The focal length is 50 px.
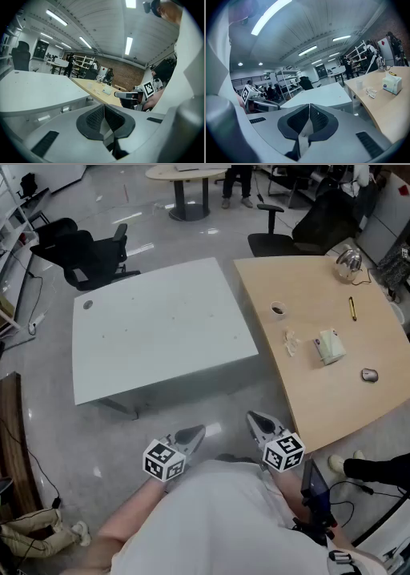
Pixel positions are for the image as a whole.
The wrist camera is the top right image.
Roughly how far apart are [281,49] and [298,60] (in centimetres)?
221.8

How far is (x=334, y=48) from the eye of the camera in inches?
134.47

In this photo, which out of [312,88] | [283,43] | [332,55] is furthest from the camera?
[332,55]

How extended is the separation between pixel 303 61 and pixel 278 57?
2.277m

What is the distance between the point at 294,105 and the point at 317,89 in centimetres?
45.5

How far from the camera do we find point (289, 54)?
2721mm

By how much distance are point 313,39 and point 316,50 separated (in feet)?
4.631

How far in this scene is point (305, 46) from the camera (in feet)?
7.825

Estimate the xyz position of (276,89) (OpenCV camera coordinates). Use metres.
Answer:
(-2.255, 0.615, 3.190)

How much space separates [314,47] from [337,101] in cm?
297.5

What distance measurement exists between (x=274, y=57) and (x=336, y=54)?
5693 millimetres

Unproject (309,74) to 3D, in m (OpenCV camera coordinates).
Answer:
(0.190, -0.760, 5.174)

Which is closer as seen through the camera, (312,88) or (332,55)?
(312,88)

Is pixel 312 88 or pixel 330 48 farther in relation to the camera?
pixel 330 48

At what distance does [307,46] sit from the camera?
2687mm

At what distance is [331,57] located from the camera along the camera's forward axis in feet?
15.375

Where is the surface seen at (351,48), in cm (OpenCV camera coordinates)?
(386.6, -300.0, 304.4)

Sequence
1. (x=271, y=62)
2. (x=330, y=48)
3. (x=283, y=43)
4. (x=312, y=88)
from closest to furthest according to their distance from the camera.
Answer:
(x=312, y=88), (x=283, y=43), (x=271, y=62), (x=330, y=48)

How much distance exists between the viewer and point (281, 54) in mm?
2604

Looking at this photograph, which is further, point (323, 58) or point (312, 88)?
point (323, 58)

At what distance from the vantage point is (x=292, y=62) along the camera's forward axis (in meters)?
4.318

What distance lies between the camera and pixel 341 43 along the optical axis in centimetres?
304.9

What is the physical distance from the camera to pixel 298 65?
493.1 centimetres
